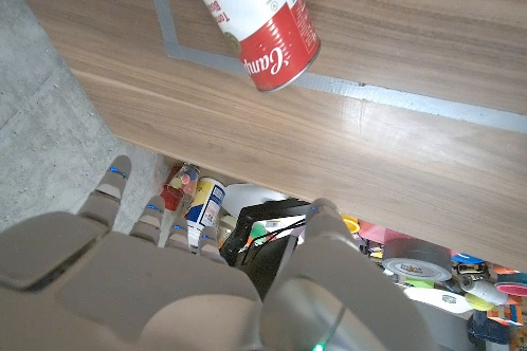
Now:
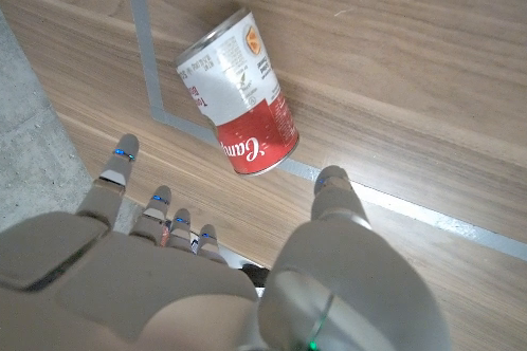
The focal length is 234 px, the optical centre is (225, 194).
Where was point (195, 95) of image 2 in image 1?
[216, 11]
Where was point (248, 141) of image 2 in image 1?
[271, 52]
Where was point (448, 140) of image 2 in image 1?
[477, 17]
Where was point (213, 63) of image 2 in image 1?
out of view
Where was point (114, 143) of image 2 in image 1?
[131, 91]
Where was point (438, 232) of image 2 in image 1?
[462, 124]
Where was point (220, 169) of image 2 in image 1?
[240, 99]
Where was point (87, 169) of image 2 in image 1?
[107, 126]
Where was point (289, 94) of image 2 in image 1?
[308, 0]
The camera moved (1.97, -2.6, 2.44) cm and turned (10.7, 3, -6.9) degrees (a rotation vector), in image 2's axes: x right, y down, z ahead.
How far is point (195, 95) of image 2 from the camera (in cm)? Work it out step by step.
In image 1: (216, 11)
Lens distortion: small, but non-square pixels can throw off triangulation
Depth by eye ≈ 17.8 cm
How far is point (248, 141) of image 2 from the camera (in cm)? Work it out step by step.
In image 1: (271, 52)
Lens distortion: small, but non-square pixels can throw off triangulation
Depth by eye ≈ 18.4 cm
